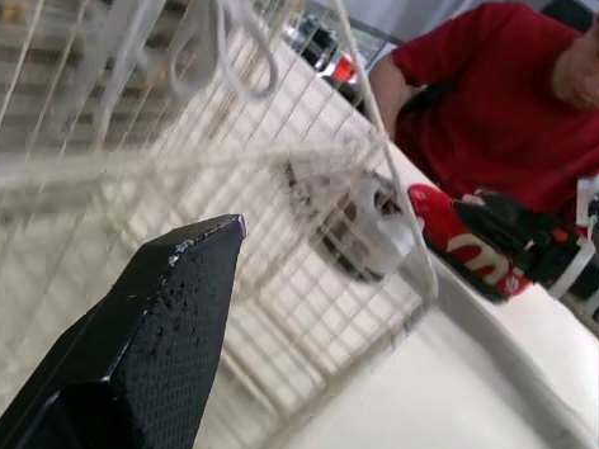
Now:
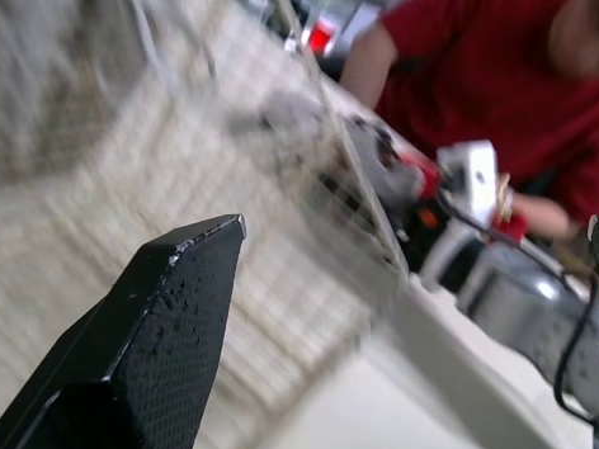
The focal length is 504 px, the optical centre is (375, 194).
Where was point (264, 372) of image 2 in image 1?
[289, 374]
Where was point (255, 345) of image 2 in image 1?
[279, 351]
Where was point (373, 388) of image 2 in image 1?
[390, 404]
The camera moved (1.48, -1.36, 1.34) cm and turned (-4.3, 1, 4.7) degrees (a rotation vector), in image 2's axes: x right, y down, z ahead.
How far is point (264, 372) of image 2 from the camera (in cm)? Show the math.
Match in image 1: (289, 374)
Lens distortion: small
Corrected for the turn = (289, 374) rotated by (4.3, -1, -4.7) degrees = (295, 339)
Shift in y = 339 - 372 = -33 px
Pixels from centre = 339 - 194 = 145 px
Depth = (focal length * move down - pixels from centre * move ahead) / shift = (504 * (-1.36) - 145 * 1.34) / (-33) = (-685.44 - 194.3) / (-33) = -879.74 / (-33) = 26.7 cm
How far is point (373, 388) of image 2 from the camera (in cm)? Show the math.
Match in image 1: (390, 404)
Lens distortion: small
Corrected for the turn = (390, 404) rotated by (4.3, -1, -4.7) degrees = (396, 359)
Shift in y = 359 - 388 = -29 px
Pixels from centre = 359 - 194 = 165 px
Depth = (focal length * move down - pixels from centre * move ahead) / shift = (504 * (-1.36) - 165 * 1.34) / (-29) = (-685.44 - 221.1) / (-29) = -906.54 / (-29) = 31.3 cm
